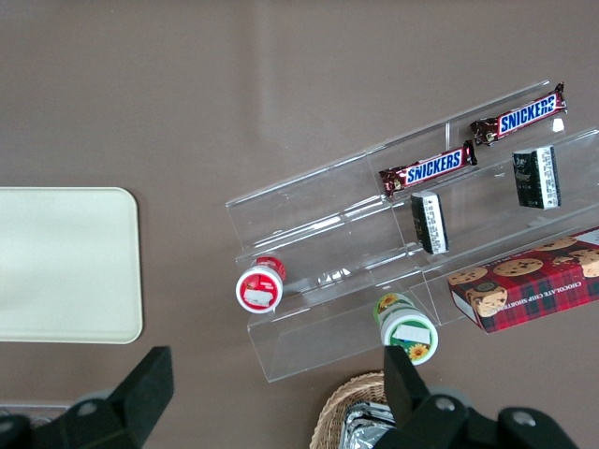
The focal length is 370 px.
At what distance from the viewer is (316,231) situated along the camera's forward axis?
58.0cm

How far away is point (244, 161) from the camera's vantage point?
0.575 meters

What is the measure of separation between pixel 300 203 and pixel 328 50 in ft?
0.755

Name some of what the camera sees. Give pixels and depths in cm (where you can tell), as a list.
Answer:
- green-capped cup [406, 333]: 35.1 cm
- tray [65, 267]
- red-capped cup [259, 285]: 42.6 cm
- clear stepped rack [318, 220]

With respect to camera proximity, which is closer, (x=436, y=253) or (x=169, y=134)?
(x=436, y=253)

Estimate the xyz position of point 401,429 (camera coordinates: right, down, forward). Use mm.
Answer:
(24, 52, 93)

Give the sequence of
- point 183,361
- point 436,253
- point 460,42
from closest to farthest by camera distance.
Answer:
point 436,253, point 460,42, point 183,361

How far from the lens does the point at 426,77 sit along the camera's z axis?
0.552 m

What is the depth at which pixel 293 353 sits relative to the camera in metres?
0.508

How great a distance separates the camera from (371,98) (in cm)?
55.8

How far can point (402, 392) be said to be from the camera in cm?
11.4

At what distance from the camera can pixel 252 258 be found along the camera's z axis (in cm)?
55.0

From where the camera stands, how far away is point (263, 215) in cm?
58.3

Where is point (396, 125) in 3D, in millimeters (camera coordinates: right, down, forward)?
(137, -145, 561)

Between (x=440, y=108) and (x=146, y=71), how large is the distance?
446 mm

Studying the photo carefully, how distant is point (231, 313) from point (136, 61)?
0.419 m

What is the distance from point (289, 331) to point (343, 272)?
0.123 meters

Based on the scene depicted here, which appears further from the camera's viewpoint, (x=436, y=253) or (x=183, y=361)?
(x=183, y=361)
